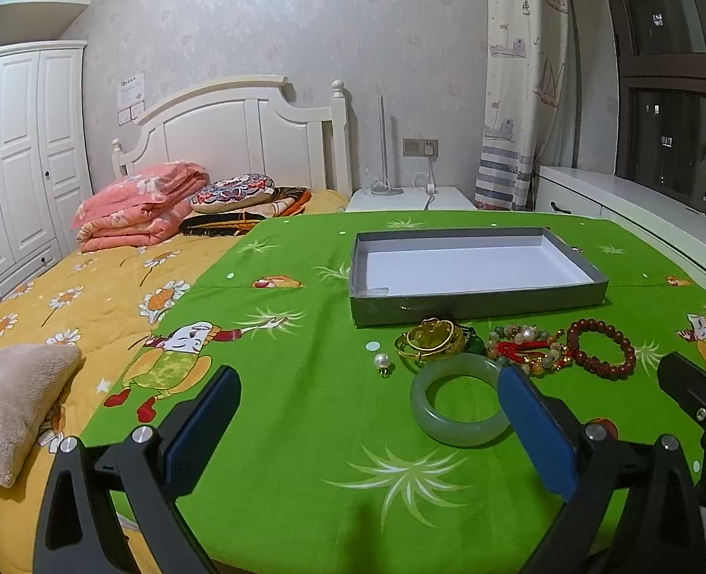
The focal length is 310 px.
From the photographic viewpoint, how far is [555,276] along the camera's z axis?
34.0 cm

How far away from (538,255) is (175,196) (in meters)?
1.45

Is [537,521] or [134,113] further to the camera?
[134,113]

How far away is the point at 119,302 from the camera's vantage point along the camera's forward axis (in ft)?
2.38

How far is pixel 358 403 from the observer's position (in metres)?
0.22

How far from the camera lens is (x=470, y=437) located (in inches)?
6.65

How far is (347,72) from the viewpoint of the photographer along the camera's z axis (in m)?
1.25

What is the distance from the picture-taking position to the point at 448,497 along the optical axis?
145 mm

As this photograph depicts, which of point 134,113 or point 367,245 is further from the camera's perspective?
point 134,113

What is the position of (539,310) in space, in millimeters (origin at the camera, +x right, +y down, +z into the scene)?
(192, 25, 281)

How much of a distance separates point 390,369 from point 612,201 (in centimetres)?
69.2

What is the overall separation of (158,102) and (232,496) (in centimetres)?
196.8

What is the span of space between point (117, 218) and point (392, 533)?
155.5 centimetres

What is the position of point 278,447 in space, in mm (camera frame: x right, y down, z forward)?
(-52, 109, 188)

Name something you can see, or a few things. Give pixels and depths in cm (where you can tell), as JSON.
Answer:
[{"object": "green cloth", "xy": [290, 433], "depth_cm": 19.8}, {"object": "jade bangle", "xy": [459, 411]}]

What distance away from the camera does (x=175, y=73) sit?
4.172 feet

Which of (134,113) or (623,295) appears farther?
(134,113)

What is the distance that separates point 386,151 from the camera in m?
1.42
